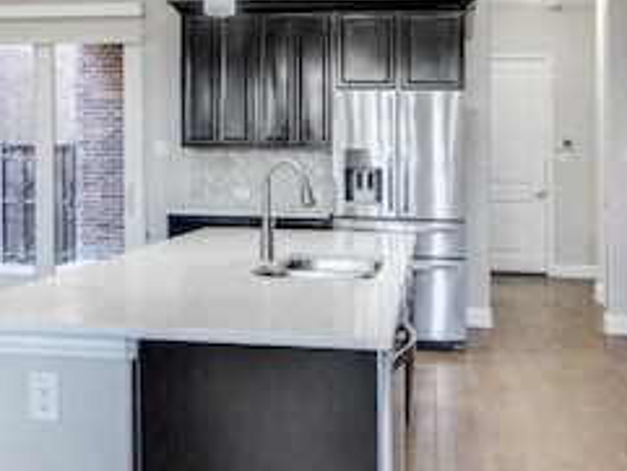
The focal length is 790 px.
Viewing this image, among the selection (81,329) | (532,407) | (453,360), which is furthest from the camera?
(453,360)

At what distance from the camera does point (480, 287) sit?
5.83 m

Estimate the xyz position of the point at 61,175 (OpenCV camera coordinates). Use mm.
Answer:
(-2022, -505, 6390)

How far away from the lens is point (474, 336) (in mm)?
5575

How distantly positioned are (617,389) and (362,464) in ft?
9.49

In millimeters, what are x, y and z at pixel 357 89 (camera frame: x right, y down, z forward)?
(303, -999, 5260)

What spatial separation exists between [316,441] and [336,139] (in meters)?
3.46

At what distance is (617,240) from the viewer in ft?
18.2

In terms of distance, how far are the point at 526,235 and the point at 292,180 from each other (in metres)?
3.17

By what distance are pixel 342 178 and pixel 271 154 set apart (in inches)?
32.4

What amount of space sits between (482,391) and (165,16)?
12.1 feet

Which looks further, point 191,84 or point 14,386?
point 191,84

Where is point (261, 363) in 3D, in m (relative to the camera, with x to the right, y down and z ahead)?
(-0.12, 0.30, 1.98)

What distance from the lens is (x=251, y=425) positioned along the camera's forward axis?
6.56ft

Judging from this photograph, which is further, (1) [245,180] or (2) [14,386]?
(1) [245,180]

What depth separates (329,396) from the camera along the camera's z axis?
195 centimetres

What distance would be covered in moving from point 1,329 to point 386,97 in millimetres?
3590

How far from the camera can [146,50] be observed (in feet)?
20.0

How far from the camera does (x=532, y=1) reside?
7.48m

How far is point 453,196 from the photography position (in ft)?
17.0

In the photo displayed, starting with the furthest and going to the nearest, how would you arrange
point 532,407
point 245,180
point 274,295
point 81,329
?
point 245,180
point 532,407
point 274,295
point 81,329

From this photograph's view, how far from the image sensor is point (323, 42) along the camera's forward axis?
17.7 feet

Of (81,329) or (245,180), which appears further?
(245,180)
